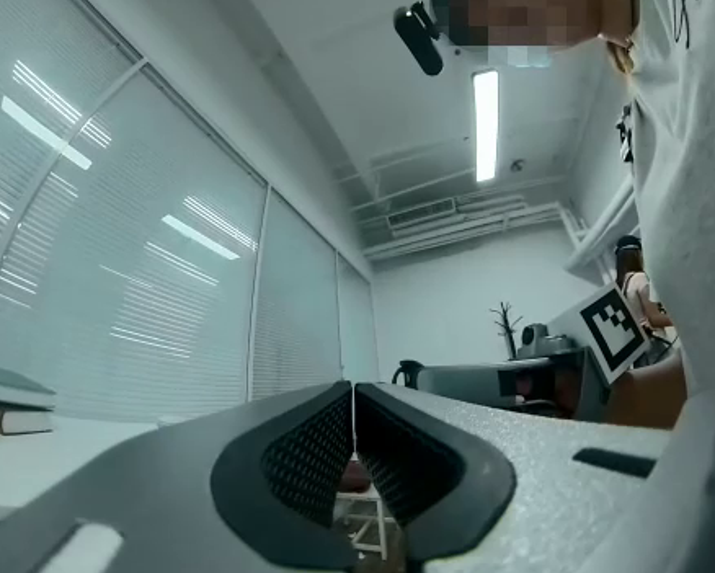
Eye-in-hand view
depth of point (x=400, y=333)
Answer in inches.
126.7 inches
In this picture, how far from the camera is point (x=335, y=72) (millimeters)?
1665 millimeters
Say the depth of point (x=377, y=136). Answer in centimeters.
234.0 centimeters
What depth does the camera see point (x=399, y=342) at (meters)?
3.185 meters
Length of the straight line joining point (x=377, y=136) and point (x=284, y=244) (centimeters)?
164.3 centimeters
